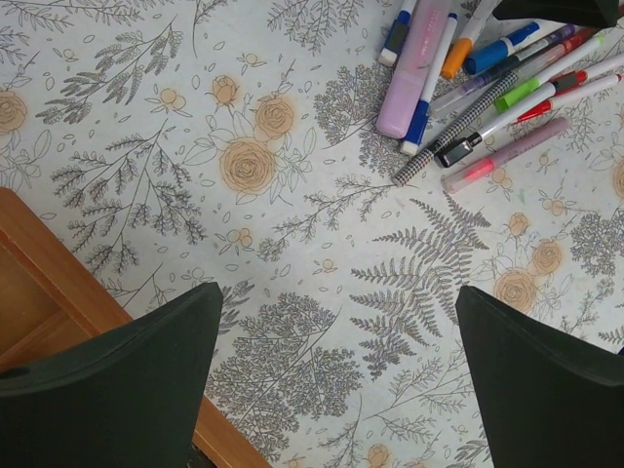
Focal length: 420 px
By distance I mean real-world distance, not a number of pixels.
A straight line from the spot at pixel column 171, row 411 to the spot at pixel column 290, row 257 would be 208 mm long.
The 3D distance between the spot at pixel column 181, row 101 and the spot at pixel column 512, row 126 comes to 255 mm.
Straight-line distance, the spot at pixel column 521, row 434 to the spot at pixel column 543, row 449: 11 mm.
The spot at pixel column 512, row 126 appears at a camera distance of 328 mm.
